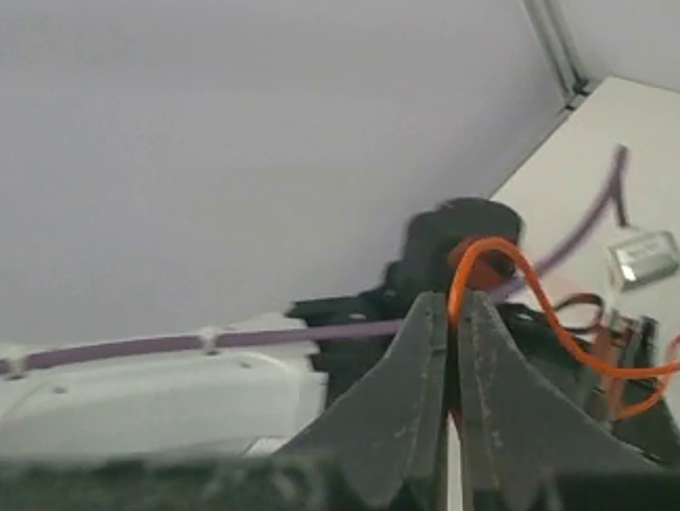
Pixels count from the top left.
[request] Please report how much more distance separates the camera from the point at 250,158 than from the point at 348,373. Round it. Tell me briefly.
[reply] It's 40 cm deeper.
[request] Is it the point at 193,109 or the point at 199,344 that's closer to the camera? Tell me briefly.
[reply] The point at 199,344, by the look of it.
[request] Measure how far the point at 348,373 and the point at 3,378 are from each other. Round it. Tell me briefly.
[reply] Roughly 17 cm in a straight line.
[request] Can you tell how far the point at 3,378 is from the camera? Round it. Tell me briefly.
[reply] Depth: 41 cm.
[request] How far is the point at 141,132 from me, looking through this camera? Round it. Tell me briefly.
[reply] 79 cm, roughly.
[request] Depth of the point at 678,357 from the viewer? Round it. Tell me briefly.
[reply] Around 70 cm.
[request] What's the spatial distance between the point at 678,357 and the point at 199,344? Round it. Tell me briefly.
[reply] approx 45 cm
